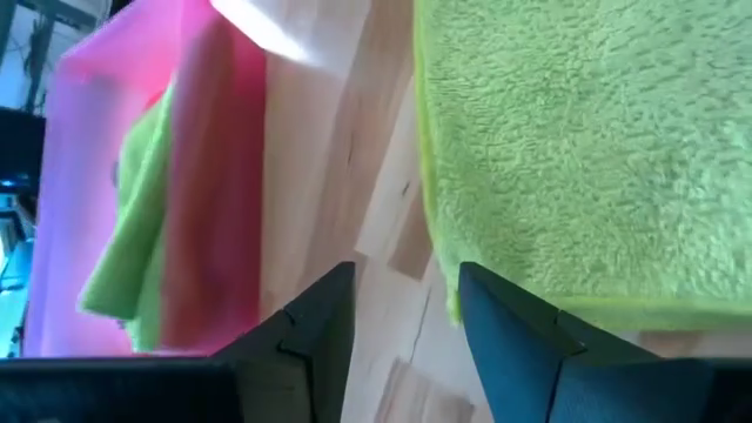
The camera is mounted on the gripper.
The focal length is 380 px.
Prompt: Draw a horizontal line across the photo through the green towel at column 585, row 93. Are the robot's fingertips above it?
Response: no

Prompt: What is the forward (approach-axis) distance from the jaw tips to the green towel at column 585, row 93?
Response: 5.9 cm

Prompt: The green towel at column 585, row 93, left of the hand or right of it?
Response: right

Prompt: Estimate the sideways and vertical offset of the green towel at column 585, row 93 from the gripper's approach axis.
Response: right 7.0 cm and up 5.0 cm

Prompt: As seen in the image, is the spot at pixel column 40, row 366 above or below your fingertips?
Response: below

